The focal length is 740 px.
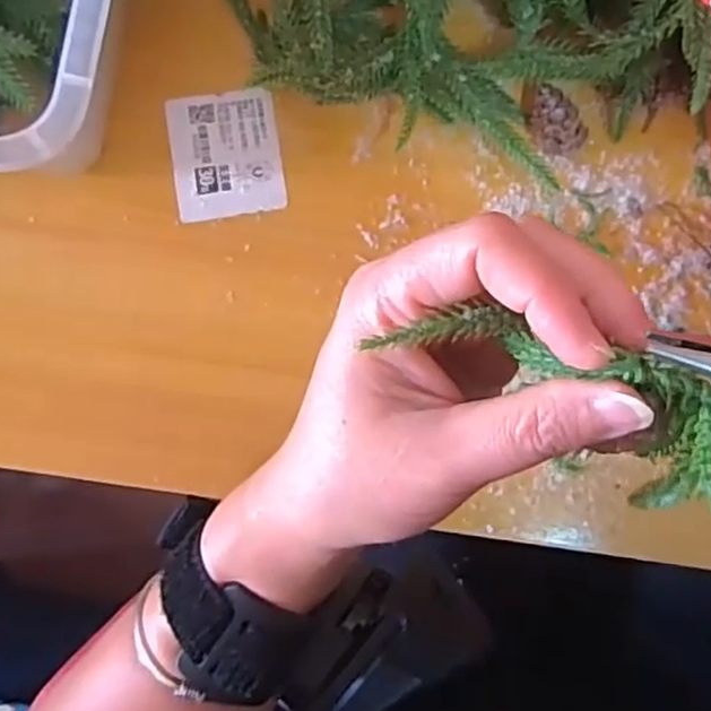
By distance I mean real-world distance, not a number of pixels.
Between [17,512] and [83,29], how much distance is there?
82.8cm

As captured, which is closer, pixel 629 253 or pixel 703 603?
pixel 629 253

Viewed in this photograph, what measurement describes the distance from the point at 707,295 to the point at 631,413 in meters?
0.201

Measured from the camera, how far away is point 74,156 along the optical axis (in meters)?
0.341

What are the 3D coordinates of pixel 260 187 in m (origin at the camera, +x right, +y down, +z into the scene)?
(-0.042, -0.080, 0.343)

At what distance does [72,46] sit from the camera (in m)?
0.206

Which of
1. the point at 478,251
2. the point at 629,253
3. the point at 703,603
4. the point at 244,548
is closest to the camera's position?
the point at 478,251

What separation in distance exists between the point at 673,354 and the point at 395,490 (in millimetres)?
77

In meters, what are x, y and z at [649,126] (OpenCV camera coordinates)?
(0.143, -0.112, 0.335)

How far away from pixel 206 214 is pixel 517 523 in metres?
0.200

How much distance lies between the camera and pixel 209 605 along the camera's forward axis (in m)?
0.234

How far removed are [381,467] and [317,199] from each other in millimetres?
180

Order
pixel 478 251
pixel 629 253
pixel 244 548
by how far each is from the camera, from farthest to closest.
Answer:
pixel 629 253
pixel 244 548
pixel 478 251

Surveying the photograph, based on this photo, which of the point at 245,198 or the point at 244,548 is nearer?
the point at 244,548

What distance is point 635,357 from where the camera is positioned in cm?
16.9

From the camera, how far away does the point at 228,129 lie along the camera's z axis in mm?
344

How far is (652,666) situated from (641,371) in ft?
1.015

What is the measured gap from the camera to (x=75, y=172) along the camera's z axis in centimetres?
34.2

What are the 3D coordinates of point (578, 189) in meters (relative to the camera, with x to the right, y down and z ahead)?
(0.107, -0.080, 0.337)

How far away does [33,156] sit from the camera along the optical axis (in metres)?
0.209

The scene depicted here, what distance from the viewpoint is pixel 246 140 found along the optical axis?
0.344 meters

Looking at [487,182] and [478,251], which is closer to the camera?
[478,251]

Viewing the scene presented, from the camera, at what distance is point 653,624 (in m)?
0.413
